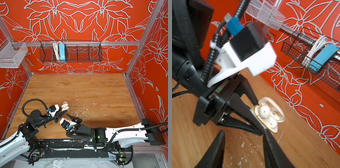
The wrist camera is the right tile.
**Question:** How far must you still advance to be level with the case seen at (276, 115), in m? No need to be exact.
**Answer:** Roughly 0.06m ahead of the tips.

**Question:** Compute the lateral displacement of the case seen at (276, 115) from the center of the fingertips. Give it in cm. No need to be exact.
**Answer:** That's 5cm right.

